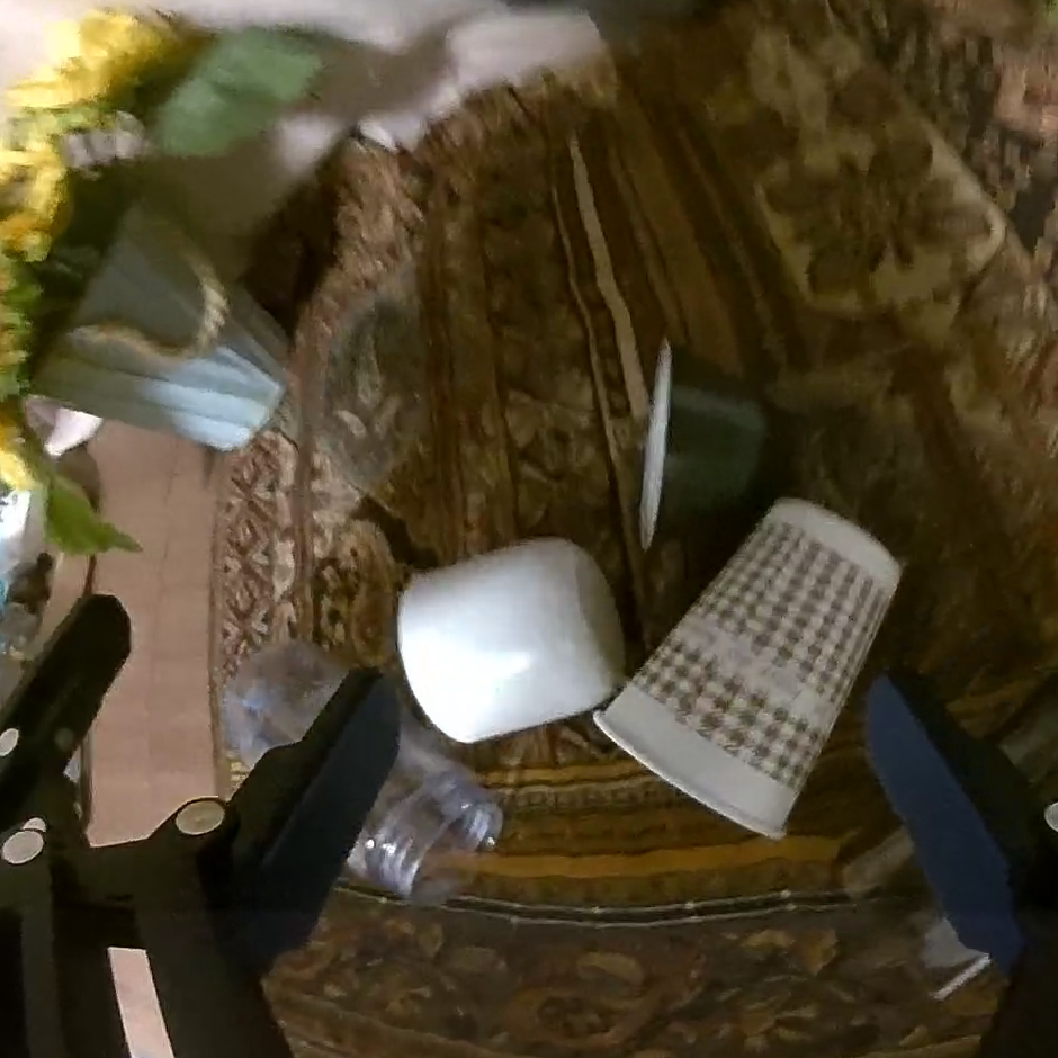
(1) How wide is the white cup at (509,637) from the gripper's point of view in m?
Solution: 0.077 m
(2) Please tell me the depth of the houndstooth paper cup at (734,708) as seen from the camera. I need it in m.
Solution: 0.185 m
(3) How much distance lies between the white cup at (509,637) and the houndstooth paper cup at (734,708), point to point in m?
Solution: 0.080 m
